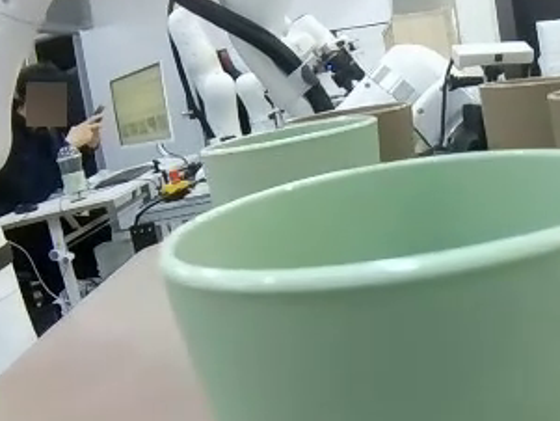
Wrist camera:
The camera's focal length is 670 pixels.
Tell me the distance between the camera and the spot at pixel (253, 293). Use cm. Just the number.

6.9

Tell me the distance between the camera and the spot at pixel (525, 362). Use cm. Just the number.

6.4

Tell me the distance between the camera and the spot at pixel (531, 176). Use cm. Just the number.

11.8

Tell me the distance between the camera and the spot at pixel (365, 386). Use cm. Just the number.

6.7

Tell me the distance between the camera and the spot at pixel (142, 325). Use cm. Just the number.

61.6

Tell me the distance between the camera and the spot at pixel (520, 108). Use cm. Just the number.

46.4

Please tell me the depth of the spot at pixel (13, 58) as seen from the camera. Use cm. Just the number.

77.4

If you measured straight from the spot at pixel (531, 176) to the spot at pixel (365, 386) with a ruler, what would you get (cm)? Just the number.

6.8

